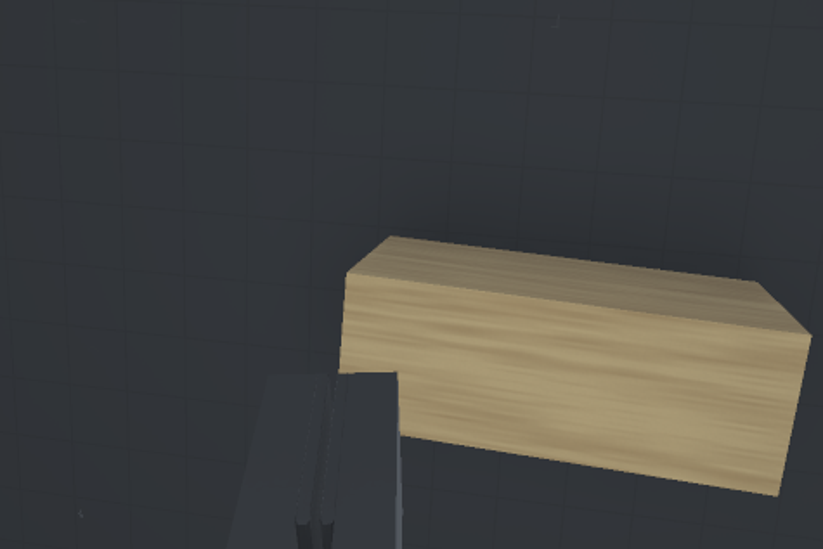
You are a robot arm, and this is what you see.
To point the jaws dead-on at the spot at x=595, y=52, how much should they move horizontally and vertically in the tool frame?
It needs 2.5 inches to the right and 0.4 inches up.
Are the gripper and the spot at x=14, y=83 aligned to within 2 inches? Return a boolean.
False
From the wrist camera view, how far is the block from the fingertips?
4.2 inches.
